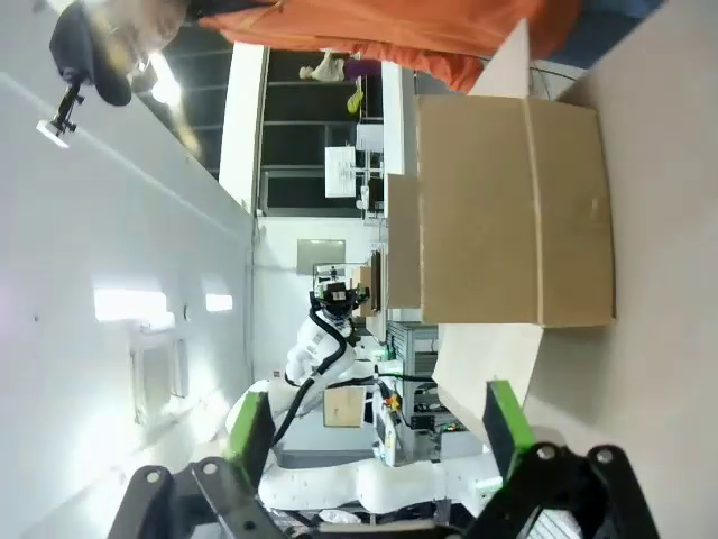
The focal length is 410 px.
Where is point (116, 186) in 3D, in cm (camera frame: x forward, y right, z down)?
(229.2, -161.8, -60.8)

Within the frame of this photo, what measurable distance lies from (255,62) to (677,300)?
20.977 ft

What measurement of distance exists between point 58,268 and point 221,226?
9.260 feet

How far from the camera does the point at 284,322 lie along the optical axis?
5.486 meters

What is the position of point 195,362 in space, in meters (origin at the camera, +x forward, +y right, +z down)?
(3.494, -1.532, 0.767)

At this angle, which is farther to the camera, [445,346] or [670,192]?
[445,346]

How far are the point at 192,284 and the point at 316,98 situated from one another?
11.976 ft

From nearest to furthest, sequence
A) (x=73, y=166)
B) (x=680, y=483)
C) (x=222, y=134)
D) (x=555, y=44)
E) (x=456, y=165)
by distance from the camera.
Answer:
1. (x=680, y=483)
2. (x=456, y=165)
3. (x=555, y=44)
4. (x=73, y=166)
5. (x=222, y=134)

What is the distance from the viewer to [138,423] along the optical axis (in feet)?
7.767

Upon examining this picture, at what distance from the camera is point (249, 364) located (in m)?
5.279

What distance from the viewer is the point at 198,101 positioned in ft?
17.172

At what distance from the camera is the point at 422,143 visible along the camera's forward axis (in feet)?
1.375

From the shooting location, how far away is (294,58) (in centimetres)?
573.3

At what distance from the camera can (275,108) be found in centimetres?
565.8

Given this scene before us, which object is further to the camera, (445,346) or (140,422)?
(140,422)

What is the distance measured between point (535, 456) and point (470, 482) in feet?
3.077

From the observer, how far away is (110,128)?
215.7 cm

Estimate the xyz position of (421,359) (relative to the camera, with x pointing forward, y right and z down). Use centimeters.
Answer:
(249.0, 37.5, 50.5)

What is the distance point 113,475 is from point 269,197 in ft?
14.180

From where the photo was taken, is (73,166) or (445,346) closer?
(445,346)

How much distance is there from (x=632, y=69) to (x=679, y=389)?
0.328m

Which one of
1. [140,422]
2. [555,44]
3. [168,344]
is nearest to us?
[555,44]

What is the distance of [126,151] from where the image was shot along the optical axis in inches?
93.88
